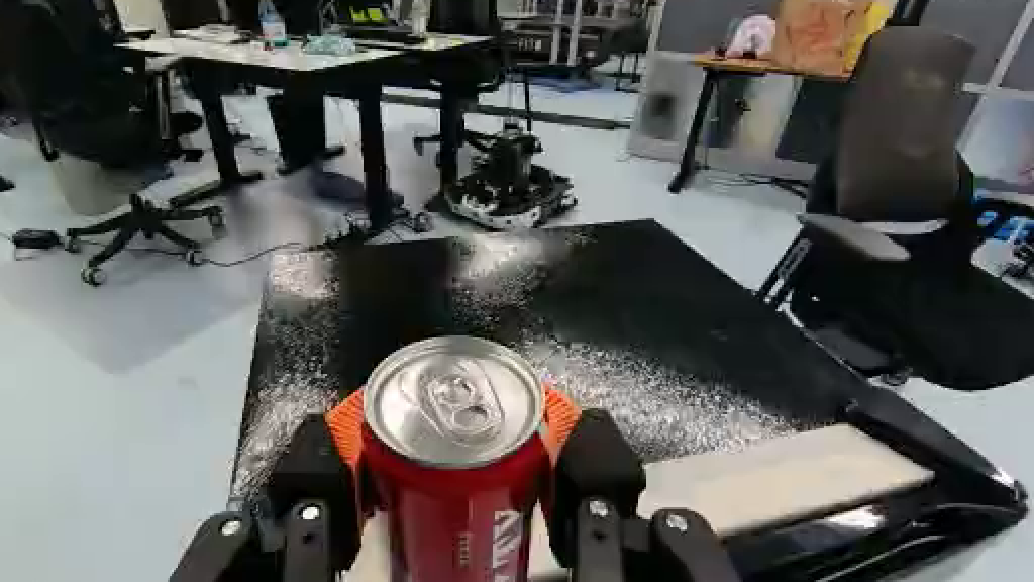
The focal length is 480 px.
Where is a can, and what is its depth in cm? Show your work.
Position in the image: (457, 455)
Opposite edges: (379, 496), (540, 485)
Size in the image = √((540 - 379)² + (496 - 485)²) = 161 px
True size ≈ 4.8 cm
Depth = focal length × true size / size in the image = 480 × 4.8 / 161 = 14.3 cm
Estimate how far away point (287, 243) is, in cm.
227.0
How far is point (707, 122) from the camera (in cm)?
309.5
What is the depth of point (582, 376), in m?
0.369
